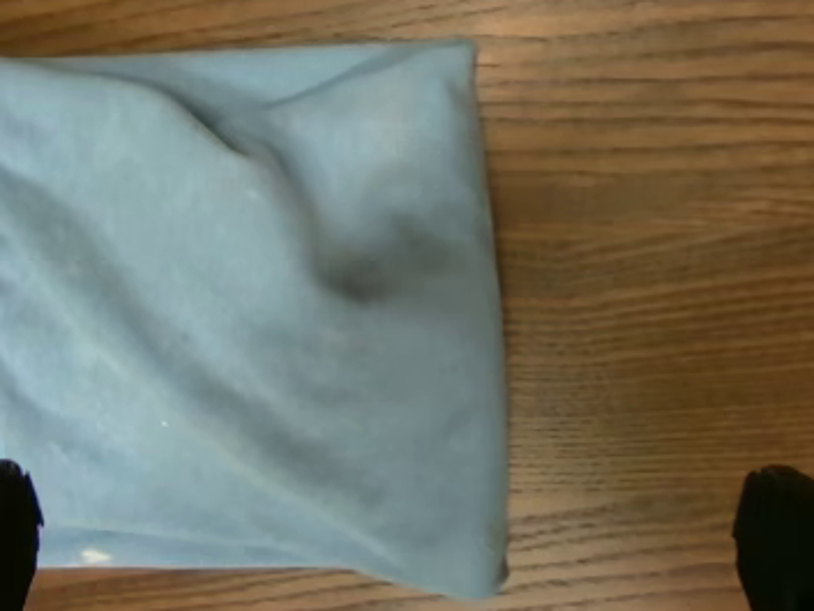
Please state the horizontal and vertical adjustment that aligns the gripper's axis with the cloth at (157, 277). 0.080 m left and 0.052 m down
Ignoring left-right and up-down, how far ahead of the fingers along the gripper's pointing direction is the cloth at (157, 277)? 0.158 m
